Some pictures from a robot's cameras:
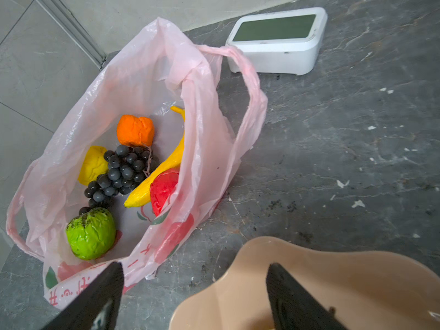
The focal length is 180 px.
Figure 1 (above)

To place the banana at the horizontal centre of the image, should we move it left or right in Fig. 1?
right
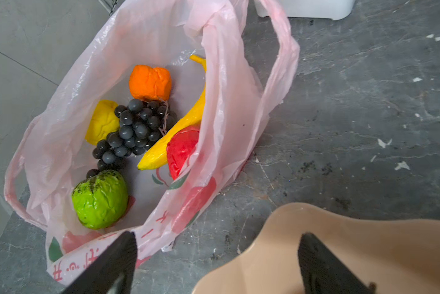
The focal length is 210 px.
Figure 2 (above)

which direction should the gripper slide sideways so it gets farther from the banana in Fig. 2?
right
